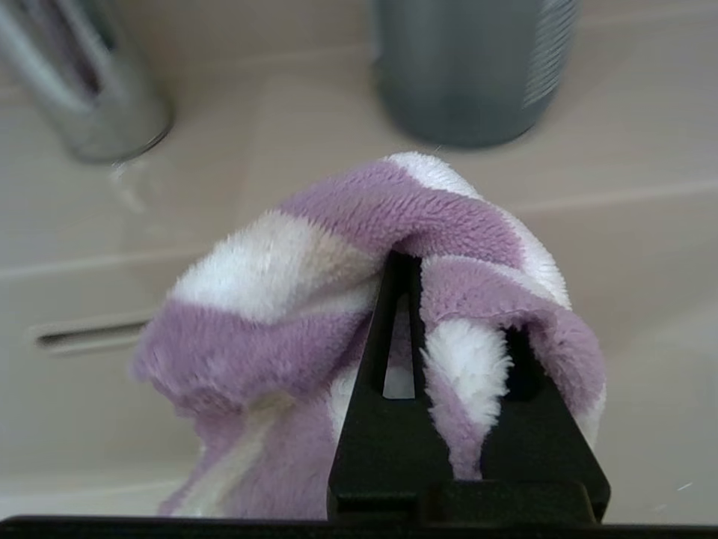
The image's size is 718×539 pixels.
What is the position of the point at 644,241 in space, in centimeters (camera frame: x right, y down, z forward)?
(11.9, -1.2, 19.4)

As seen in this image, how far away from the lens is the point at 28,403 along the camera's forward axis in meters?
0.225

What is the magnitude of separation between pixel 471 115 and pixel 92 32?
0.473ft

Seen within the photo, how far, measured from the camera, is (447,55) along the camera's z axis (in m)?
0.172

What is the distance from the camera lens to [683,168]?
0.179m

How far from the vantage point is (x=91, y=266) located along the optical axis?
18.8 centimetres

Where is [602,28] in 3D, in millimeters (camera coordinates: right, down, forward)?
(123, -122, 237)

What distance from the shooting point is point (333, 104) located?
0.225m

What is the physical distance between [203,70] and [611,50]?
200 mm

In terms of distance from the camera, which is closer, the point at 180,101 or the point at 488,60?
the point at 488,60

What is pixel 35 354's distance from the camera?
0.212 metres

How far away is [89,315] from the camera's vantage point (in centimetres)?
19.7

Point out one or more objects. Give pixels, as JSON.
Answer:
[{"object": "towel", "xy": [361, 299]}]

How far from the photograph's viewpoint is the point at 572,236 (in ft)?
0.632

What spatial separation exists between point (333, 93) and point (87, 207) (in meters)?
0.116

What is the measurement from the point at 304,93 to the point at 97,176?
0.098 m
